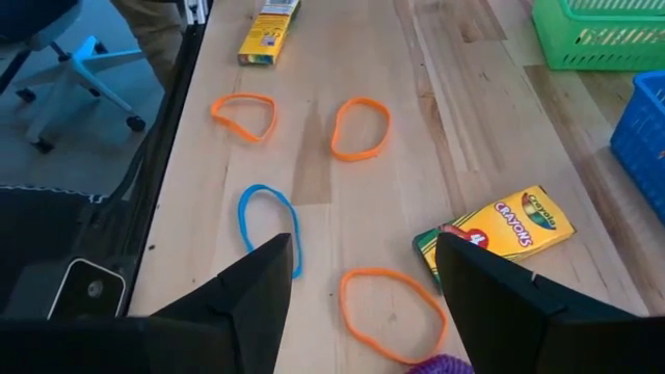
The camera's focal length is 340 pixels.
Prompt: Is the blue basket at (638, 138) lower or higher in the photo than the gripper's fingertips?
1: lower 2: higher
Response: 2

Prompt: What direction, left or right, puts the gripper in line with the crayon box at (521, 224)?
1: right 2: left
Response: 1

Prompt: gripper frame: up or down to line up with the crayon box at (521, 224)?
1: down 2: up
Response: 1

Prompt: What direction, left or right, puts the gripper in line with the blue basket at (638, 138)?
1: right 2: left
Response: 1

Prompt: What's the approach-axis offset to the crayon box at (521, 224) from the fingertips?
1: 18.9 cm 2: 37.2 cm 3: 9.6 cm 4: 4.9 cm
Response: 3

